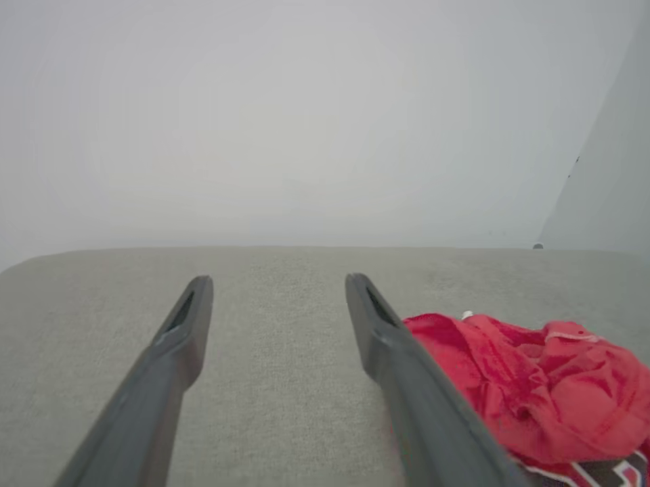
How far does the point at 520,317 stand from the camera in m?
0.39

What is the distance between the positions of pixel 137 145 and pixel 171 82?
11.4 centimetres

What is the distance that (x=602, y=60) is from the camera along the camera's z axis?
2.155 feet

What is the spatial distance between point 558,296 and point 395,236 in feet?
1.11

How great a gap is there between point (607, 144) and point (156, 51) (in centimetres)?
96.0

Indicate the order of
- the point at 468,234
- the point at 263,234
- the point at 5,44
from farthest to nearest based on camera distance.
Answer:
the point at 468,234 > the point at 263,234 > the point at 5,44

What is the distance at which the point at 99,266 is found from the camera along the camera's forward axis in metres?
0.41

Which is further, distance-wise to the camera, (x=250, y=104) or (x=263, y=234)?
(x=263, y=234)

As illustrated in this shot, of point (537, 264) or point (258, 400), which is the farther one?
point (537, 264)

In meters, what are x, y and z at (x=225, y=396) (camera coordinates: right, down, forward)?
(-0.080, 0.124, 0.264)

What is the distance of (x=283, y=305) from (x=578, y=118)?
729mm

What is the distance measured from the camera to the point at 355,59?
1.743 ft

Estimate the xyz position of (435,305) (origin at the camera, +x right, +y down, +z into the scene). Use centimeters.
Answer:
(12.1, 6.8, 38.8)

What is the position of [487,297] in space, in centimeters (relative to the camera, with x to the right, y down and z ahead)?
(18.7, 6.2, 41.2)

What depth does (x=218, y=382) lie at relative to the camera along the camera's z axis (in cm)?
27.4

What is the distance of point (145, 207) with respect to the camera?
1.810 feet

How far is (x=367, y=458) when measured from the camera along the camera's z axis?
24.2 centimetres

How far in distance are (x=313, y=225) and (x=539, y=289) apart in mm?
375

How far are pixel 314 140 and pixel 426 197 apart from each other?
27.0 cm

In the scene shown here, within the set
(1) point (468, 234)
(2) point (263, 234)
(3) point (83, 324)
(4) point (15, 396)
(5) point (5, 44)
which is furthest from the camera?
(1) point (468, 234)

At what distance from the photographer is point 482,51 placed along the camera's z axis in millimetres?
584

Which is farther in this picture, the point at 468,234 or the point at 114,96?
the point at 468,234

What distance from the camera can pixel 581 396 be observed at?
0.20 meters
